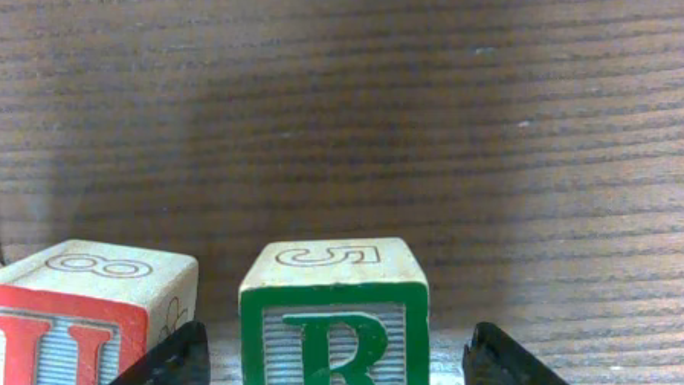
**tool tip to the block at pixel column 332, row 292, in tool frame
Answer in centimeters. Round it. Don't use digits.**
Right: zero centimetres, then up: two centimetres, then back: one centimetre.

